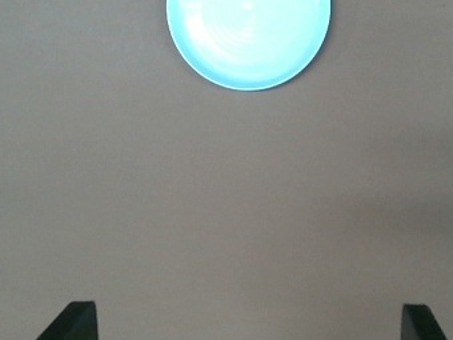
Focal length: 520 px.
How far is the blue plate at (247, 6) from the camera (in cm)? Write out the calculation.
Actual size ≈ 18.4 cm
Endpoints: (167, 6), (329, 6)
Size in pixels = 329 - 167 = 162 px
Depth = focal length * actual size / size in pixels = 520 * 18.4 / 162 = 59.1 cm
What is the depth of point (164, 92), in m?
0.616
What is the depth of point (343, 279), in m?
0.635
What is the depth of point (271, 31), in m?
0.595
